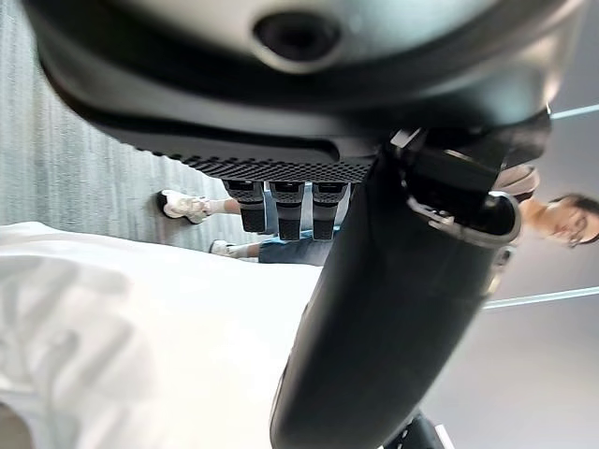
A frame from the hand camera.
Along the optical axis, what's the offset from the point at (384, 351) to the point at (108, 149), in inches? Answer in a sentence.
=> The depth of the point at (108, 149) minus the depth of the point at (384, 351) comes out to 30.1 in.
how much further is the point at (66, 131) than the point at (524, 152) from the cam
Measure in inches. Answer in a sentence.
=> The camera's distance to the point at (66, 131) is greater than its distance to the point at (524, 152) by 26.1 in.
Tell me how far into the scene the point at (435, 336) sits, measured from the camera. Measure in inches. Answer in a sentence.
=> As far as I can tell, the point at (435, 336) is 2.8 in from the camera.
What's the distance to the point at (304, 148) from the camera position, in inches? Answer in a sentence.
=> The point at (304, 148) lies at roughly 2.6 in from the camera.
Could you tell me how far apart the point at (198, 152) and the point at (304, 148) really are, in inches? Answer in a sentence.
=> A straight line from the point at (198, 152) to the point at (304, 148) would be 1.1 in long.
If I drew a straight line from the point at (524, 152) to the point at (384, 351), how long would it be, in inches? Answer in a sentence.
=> Measured point to point, the point at (524, 152) and the point at (384, 351) are 2.3 in apart.
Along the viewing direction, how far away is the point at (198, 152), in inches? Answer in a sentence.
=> The distance between the camera and the point at (198, 152) comes out to 2.8 in.
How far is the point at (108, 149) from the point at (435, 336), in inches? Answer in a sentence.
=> Measured in 3D, the distance from the point at (108, 149) to the point at (435, 336) is 40.7 in.
